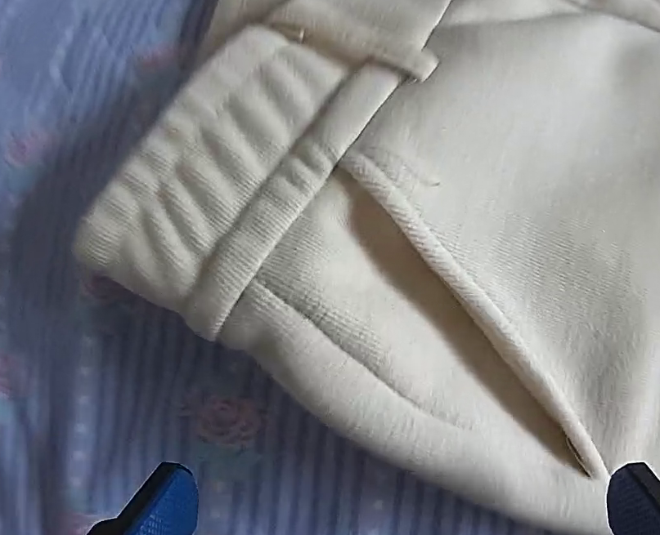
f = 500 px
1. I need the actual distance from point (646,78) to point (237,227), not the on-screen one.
Approximately 6.7 inches.
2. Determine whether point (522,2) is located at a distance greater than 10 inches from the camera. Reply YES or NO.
NO.
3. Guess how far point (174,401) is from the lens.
Approximately 5.7 inches.
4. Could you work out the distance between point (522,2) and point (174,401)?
Approximately 7.8 inches.
